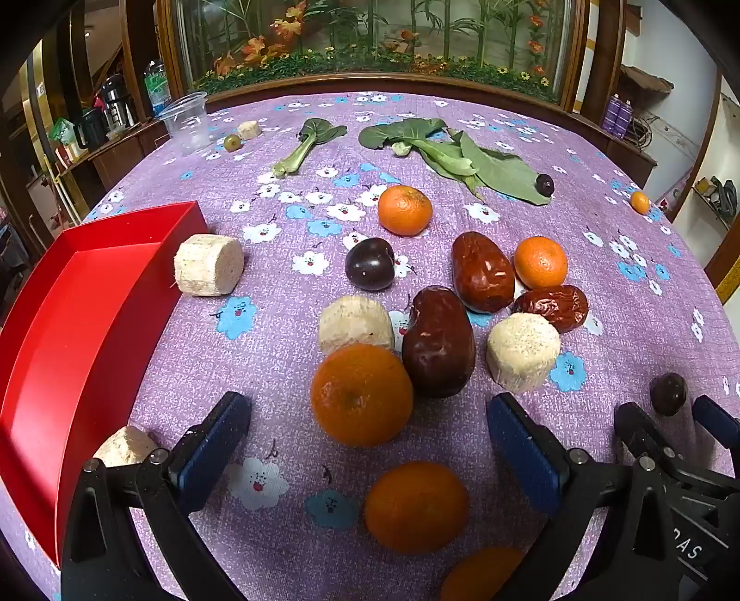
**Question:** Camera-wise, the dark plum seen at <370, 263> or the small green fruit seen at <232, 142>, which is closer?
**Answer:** Between the dark plum seen at <370, 263> and the small green fruit seen at <232, 142>, the one that comes first in depth is the dark plum.

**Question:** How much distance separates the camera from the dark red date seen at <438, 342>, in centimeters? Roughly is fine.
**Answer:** From the lens, the dark red date seen at <438, 342> is about 10 cm away.

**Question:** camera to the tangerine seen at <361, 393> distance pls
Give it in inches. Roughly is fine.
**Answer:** Relative to the camera, the tangerine seen at <361, 393> sits at a depth of 3 in.

